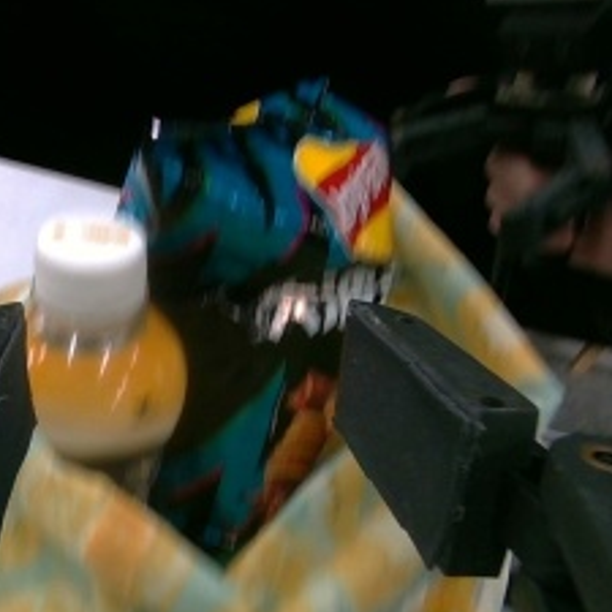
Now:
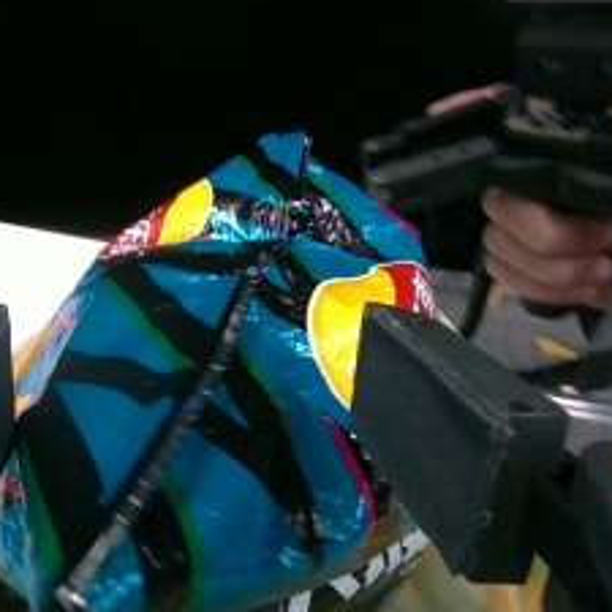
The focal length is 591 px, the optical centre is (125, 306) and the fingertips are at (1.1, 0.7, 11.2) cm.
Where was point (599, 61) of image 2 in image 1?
[553, 42]
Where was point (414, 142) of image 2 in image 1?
[431, 109]
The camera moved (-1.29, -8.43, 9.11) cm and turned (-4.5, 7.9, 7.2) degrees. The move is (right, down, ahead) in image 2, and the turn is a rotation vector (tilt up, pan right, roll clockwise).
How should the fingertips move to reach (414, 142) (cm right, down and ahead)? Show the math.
Match in image 1: (431, 109)
Lens distortion: small
Without the rotation = (431, 109) rotated by (4.5, -7.9, -7.2) degrees = (313, 38)
Shift in y = 38 − 142 = -104 px
Pixels from centre = 38 − 306 = -268 px
Depth = (focal length × move down − pixels from centre × move ahead) ÷ shift = (591 × (-8.43) − (-268) × 9.11) ÷ (-104) = (-4982.13 − (-2441.48)) ÷ (-104) = -2540.65 ÷ (-104) = 24.4 cm
Right of the camera = (x − centre x) × depth ÷ focal length = (414 − 125) × 24.4 ÷ 591 = 11.9 cm
Down from the camera = (y − centre y) × depth ÷ focal length = (142 − 306) × 24.4 ÷ 591 = -6.8 cm
Offset = (right, down, depth) − fingertips = (11.9, -6.8, 24.4) − (1.1, 0.7, 11.2) = (10.8, -7.5, 13.2) cm
Between the fingers? no
